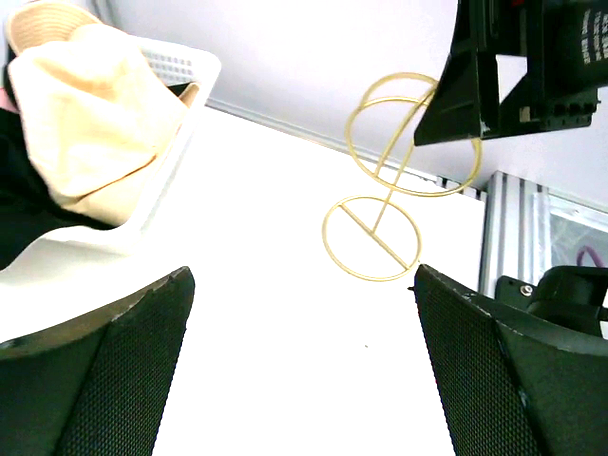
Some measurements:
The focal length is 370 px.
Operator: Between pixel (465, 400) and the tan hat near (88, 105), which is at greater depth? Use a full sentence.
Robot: Ranking pixel (465, 400) and the tan hat near (88, 105) by depth, the farther comes out as the tan hat near (88, 105).
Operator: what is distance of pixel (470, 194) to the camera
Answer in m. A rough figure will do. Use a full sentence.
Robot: The range from the camera to pixel (470, 194) is 0.62 m.
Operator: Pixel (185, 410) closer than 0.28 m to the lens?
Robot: no
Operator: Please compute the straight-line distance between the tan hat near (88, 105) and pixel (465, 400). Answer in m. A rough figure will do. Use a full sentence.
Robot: Taking depth into account, the tan hat near (88, 105) and pixel (465, 400) are 0.44 m apart.
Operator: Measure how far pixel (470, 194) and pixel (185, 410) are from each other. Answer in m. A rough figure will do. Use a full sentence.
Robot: Between pixel (470, 194) and pixel (185, 410), the distance is 0.53 m.
